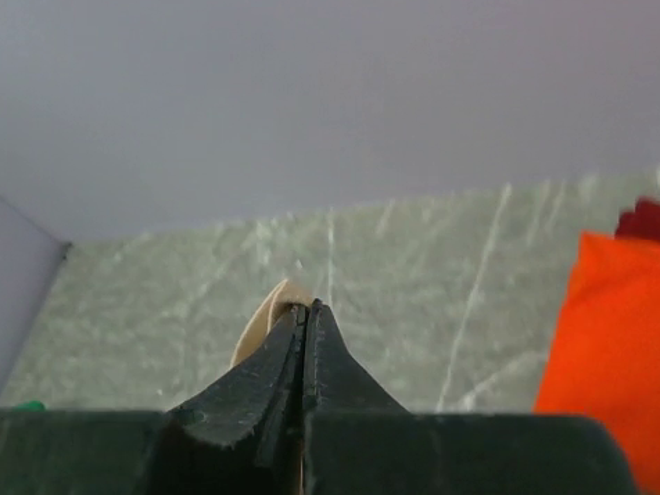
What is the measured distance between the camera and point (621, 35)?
19.02 inches

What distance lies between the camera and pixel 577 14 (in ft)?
1.555

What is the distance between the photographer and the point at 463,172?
0.670 meters

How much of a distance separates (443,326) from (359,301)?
11.2 cm

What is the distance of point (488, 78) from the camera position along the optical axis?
1.797 feet

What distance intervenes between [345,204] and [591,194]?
12.33 inches

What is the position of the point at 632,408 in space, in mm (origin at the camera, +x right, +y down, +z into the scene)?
(235, 125, 418)

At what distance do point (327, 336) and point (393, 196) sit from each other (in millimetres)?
627

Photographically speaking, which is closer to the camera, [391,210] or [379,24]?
[379,24]

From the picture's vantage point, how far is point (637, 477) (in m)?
0.412

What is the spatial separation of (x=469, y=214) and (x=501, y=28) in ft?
0.774

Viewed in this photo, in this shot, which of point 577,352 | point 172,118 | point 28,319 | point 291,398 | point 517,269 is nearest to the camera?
point 291,398

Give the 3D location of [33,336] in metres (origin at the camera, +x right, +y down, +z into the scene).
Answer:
(-0.496, 0.149, 0.906)

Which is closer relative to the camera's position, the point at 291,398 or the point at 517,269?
the point at 291,398

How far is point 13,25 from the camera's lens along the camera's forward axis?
1.977ft

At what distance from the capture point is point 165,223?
90.1cm

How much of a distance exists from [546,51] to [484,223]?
0.698ft

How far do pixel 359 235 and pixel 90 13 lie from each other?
0.403 m

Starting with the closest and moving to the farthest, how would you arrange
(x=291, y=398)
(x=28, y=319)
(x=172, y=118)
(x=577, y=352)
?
(x=291, y=398) → (x=577, y=352) → (x=172, y=118) → (x=28, y=319)

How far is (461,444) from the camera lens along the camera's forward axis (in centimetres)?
3.3

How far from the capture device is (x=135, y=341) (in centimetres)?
79.7

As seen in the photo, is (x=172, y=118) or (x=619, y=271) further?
(x=172, y=118)

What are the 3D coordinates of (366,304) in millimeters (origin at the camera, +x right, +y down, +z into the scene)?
(45, 69, 664)
